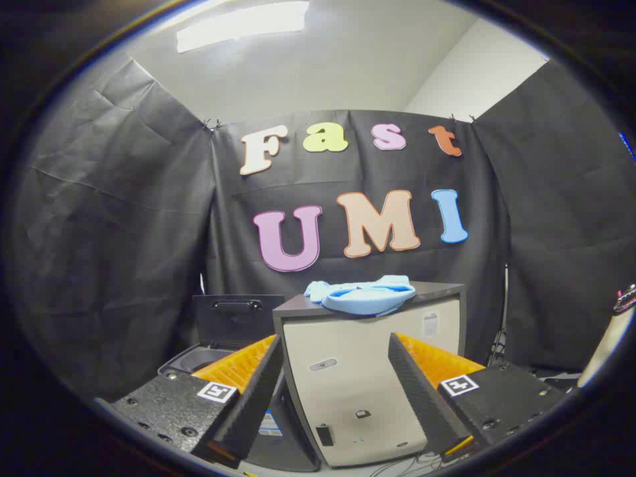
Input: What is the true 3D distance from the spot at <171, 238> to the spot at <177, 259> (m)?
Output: 0.097 metres
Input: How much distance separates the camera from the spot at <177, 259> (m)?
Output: 0.724 metres
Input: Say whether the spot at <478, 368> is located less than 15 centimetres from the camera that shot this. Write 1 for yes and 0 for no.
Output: 1
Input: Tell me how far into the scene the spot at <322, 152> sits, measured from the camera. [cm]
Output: 97.5 centimetres
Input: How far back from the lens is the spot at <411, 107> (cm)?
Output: 169.3 centimetres
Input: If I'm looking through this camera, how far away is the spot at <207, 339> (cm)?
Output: 63.0 centimetres
